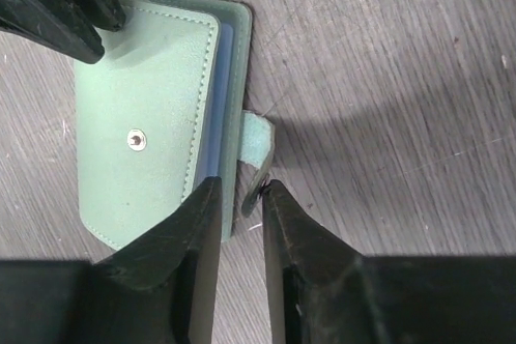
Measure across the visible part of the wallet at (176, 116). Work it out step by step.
True span ≈ 7.6 cm
Edge pixels: (77, 119), (255, 114)
Span in the image = sqrt((255 - 77)^2 + (119 - 114)^2) = 178 px
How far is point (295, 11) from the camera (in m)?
0.16
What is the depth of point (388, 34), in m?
0.15
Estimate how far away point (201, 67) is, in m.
0.16
